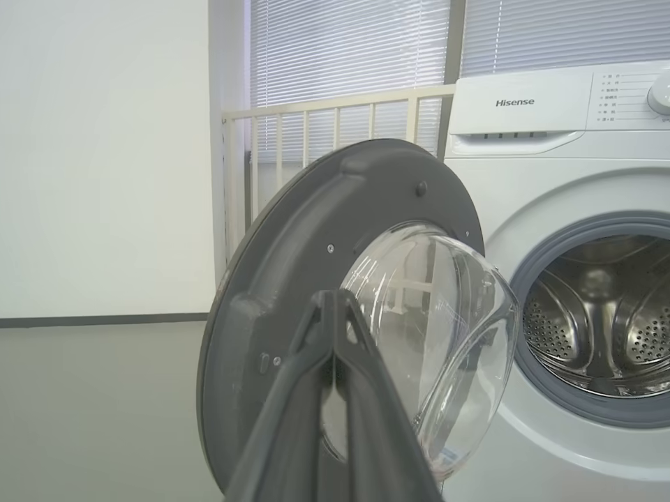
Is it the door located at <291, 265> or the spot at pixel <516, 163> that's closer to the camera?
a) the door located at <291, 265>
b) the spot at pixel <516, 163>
a
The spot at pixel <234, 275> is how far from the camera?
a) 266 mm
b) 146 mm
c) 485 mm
a
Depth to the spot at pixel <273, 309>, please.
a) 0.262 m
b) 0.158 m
a
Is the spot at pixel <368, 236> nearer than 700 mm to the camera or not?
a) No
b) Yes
b
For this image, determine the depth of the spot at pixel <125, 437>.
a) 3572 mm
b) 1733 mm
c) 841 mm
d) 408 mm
c
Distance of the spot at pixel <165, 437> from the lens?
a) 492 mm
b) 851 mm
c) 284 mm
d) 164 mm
b
